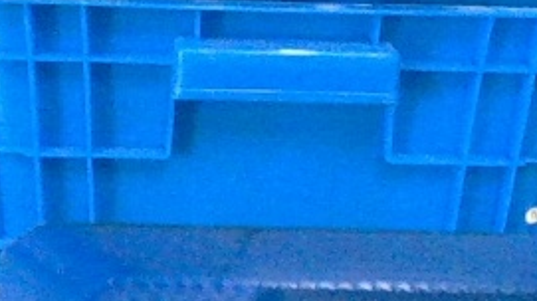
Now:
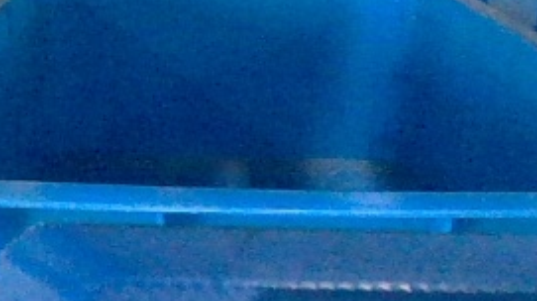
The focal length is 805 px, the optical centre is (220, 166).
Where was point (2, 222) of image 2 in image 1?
[97, 21]
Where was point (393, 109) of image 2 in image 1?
hidden
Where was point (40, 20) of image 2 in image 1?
out of view
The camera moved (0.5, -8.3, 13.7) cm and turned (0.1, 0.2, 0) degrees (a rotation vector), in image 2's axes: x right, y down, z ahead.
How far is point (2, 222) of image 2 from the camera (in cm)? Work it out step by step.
Same point in image 1: (97, 21)
Lens distortion: small
Corrected for the turn = (97, 21) rotated by (-0.1, -0.2, 0) degrees = (94, 22)
Parallax in y = 22 − 222 = -200 px
Pixels from centre = 22 − 166 = -144 px
Depth = (focal length × move down − pixels from centre × move ahead) / parallax = (805 × (-8.3) − (-144) × 13.7) / (-200) = (-6681.5 − (-1972.8)) / (-200) = -4708.7 / (-200) = 23.5 cm
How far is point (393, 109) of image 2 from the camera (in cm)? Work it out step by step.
Same point in image 1: hidden, so can't triangulate
Depth by eye ≈ 63.4 cm
